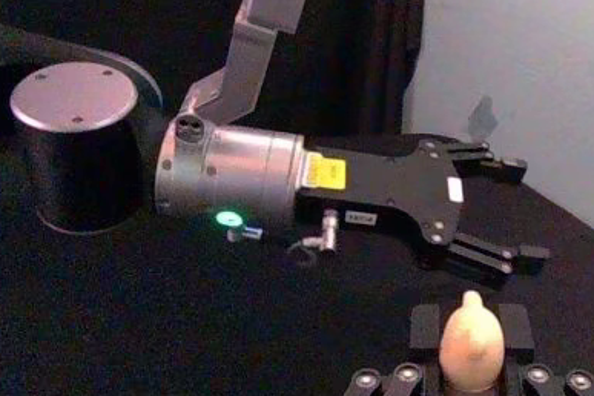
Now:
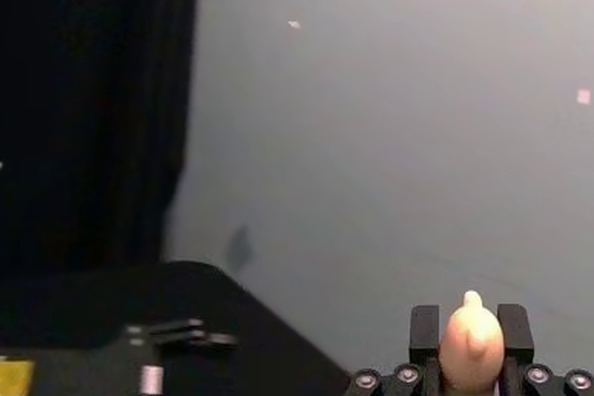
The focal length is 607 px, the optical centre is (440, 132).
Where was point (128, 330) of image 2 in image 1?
[425, 145]
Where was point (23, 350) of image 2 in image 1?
[336, 151]
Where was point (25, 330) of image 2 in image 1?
hidden
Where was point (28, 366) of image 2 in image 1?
[342, 164]
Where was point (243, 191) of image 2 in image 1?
[485, 61]
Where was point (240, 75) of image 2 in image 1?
out of view
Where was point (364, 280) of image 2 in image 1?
out of view
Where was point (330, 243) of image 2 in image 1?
[587, 104]
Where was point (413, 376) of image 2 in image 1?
on the gripper
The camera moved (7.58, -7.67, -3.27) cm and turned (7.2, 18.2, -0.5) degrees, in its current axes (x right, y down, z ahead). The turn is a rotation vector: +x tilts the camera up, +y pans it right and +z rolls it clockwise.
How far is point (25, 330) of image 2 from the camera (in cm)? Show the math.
In image 1: hidden, so can't triangulate
Depth by eye ~ 64.0 cm
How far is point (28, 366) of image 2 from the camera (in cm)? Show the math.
In image 1: (342, 164)
Lens distortion: small
Corrected for the turn = (342, 164) rotated by (-7.2, -18.2, 0.5) degrees = (121, 248)
Parallax in y = 248 - 366 = -118 px
Pixels from centre = 248 - 132 = 116 px
Depth = (focal length * move down - pixels from centre * move ahead) / parallax = (607 * (-7.67) - 116 * (-3.27)) / (-118) = (-4655.69 - (-379.32)) / (-118) = -4276.37 / (-118) = 36.2 cm
